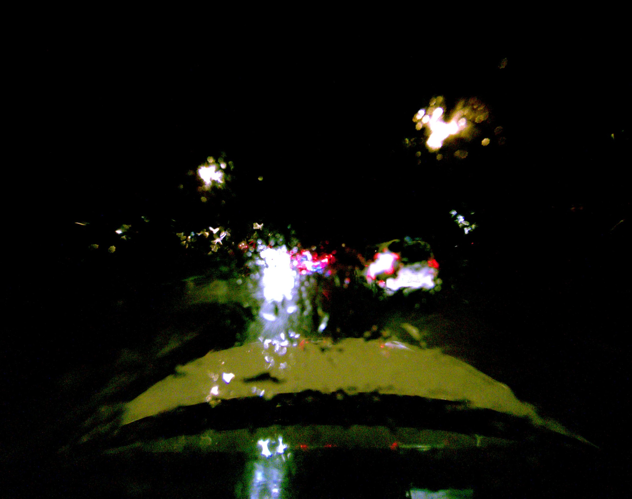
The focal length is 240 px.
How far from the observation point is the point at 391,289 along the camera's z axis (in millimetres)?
6318

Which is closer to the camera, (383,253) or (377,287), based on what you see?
(383,253)

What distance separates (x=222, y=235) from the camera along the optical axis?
29.7m

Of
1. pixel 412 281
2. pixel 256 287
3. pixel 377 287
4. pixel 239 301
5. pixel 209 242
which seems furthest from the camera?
pixel 209 242

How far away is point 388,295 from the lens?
630 centimetres

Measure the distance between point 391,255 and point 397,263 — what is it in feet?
0.93

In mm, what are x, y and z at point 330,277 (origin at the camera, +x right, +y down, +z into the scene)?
(528, 1576, 12645)

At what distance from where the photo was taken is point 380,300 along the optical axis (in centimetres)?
633

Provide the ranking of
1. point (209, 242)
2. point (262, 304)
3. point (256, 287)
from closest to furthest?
1. point (262, 304)
2. point (256, 287)
3. point (209, 242)

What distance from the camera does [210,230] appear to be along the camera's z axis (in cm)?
2927

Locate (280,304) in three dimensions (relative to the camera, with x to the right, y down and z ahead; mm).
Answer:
(-1258, 1754, 7446)

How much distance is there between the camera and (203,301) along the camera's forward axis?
8.31m

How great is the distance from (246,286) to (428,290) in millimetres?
9085

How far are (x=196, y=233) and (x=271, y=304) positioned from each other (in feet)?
49.1

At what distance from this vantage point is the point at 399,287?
20.7 feet

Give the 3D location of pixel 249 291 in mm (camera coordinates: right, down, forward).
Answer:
(-3181, 1922, 10598)

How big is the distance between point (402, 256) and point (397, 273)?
47 centimetres

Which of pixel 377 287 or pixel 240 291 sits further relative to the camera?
pixel 240 291

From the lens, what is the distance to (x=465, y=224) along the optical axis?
203ft

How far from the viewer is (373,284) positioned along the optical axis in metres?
7.40

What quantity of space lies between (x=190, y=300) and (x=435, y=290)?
8196 millimetres

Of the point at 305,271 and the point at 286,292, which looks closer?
the point at 286,292

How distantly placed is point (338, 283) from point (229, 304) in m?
7.19
